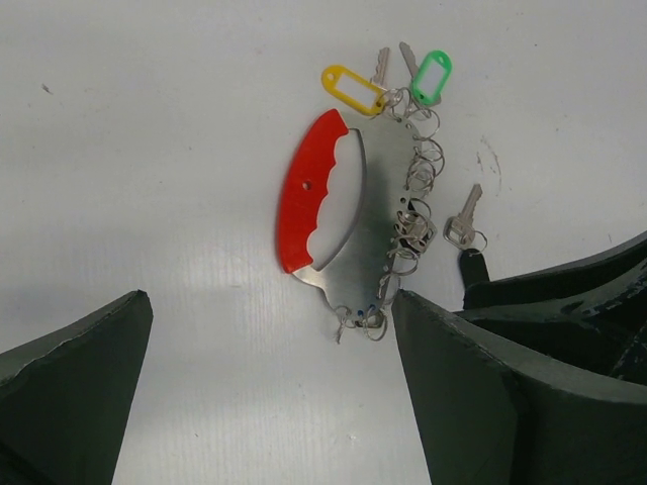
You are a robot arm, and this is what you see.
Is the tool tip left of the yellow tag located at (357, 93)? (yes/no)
Yes.
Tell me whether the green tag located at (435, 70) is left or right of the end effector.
right
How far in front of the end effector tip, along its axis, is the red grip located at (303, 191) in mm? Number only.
132
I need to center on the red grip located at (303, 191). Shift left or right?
right
